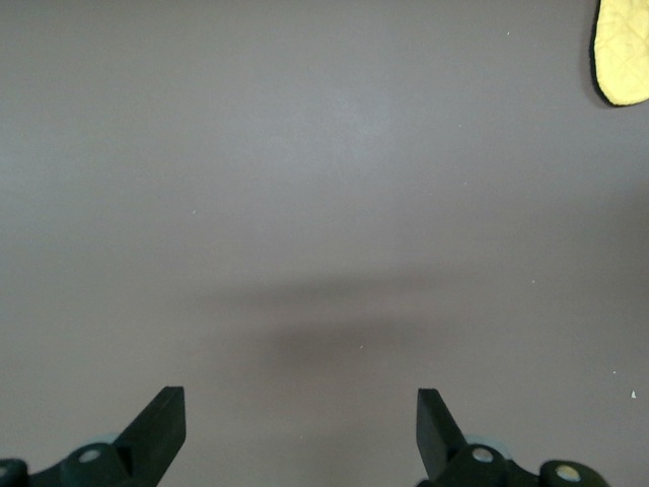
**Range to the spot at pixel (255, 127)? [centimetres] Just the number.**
51.2

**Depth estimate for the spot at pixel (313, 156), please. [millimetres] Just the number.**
515

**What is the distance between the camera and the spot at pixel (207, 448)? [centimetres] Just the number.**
57.6

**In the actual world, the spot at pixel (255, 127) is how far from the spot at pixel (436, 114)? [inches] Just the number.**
9.3

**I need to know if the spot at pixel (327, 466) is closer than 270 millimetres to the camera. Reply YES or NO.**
NO

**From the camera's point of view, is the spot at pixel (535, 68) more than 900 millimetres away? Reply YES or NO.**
NO

